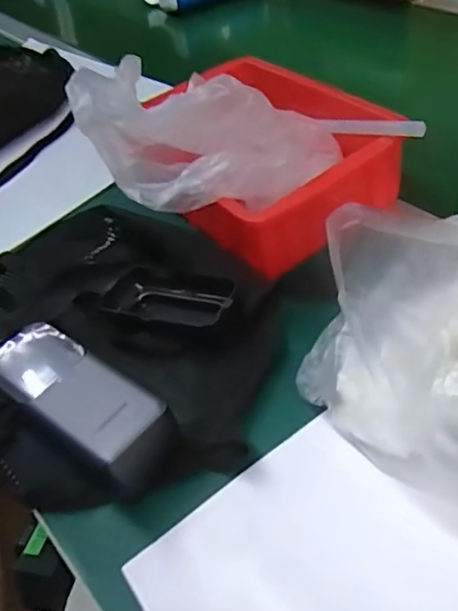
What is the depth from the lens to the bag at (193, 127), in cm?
41.1
